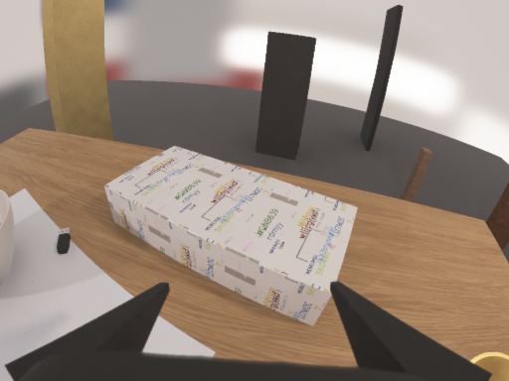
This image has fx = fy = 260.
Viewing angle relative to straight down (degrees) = 56°
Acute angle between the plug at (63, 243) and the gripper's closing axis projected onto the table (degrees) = 65°
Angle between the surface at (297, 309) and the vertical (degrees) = 0°
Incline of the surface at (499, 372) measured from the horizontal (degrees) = 66°
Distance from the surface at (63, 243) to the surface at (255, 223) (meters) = 0.22 m
